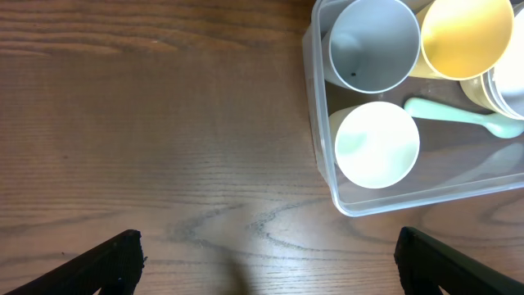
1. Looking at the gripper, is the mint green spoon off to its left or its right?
Going by the photo, right.
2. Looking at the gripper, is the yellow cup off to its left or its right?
Going by the photo, right.
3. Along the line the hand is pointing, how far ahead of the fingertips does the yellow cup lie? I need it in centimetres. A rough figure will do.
Around 19 cm to go.
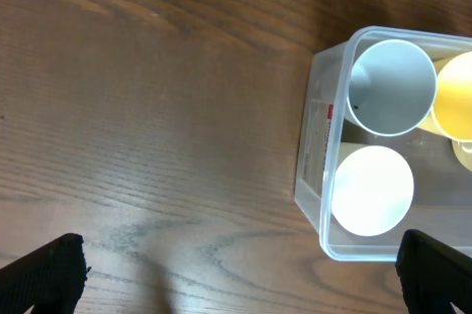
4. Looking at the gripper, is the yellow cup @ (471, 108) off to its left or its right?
Going by the photo, right.
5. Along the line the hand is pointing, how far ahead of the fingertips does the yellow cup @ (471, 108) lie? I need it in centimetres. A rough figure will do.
Around 21 cm to go.
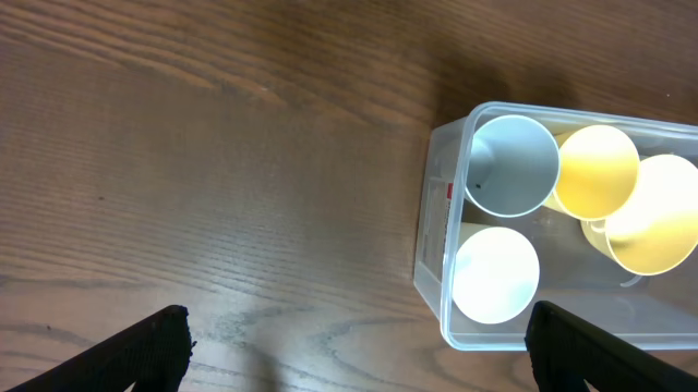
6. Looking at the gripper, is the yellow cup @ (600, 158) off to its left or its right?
Going by the photo, right.
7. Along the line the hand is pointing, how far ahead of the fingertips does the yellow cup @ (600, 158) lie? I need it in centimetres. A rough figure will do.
Around 21 cm to go.
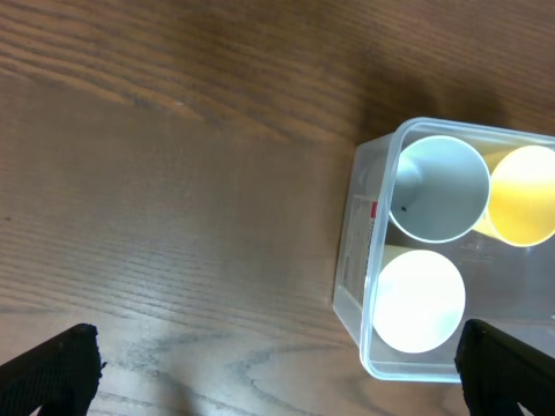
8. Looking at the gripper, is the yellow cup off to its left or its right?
Going by the photo, right.
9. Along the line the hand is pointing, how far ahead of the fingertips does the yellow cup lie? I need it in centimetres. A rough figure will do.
Around 20 cm to go.
